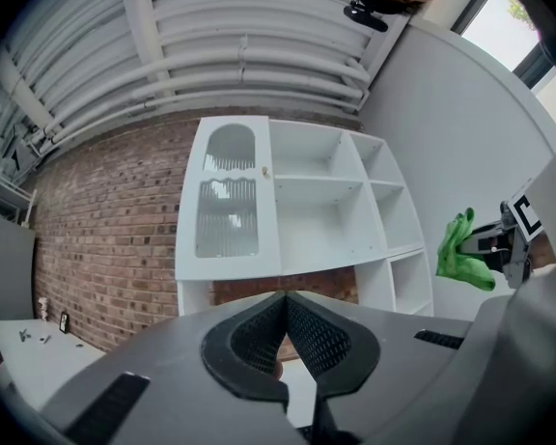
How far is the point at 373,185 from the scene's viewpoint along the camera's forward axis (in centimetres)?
59.1

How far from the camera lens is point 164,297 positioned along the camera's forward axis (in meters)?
0.583

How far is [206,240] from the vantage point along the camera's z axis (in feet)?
1.303

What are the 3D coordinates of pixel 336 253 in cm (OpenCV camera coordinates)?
(29.4, 15.7, 69.7)

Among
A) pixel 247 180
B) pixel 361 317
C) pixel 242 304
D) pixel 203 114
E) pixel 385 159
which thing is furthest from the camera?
pixel 203 114

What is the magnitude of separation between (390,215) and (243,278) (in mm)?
829

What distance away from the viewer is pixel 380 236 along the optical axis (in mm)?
496

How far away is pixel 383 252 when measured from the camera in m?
0.478

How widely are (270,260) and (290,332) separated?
30.4cm

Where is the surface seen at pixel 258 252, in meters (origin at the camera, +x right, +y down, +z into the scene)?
(-0.056, 0.084, 0.403)

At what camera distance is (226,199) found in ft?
1.442

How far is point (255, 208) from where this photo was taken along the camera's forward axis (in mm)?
440

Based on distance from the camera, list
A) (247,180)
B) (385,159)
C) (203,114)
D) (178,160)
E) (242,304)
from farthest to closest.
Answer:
1. (203,114)
2. (178,160)
3. (385,159)
4. (247,180)
5. (242,304)

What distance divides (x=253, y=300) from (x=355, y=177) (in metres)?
0.690

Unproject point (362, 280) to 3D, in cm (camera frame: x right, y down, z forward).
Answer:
(40.3, 27.9, 61.4)

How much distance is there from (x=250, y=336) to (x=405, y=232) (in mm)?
869

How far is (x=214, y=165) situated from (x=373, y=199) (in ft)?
2.074

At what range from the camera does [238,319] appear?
0.227ft

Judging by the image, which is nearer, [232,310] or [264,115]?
[232,310]

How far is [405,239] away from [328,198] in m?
0.474

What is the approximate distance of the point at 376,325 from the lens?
0.055m

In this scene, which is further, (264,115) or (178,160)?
(264,115)

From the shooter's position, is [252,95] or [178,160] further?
[252,95]
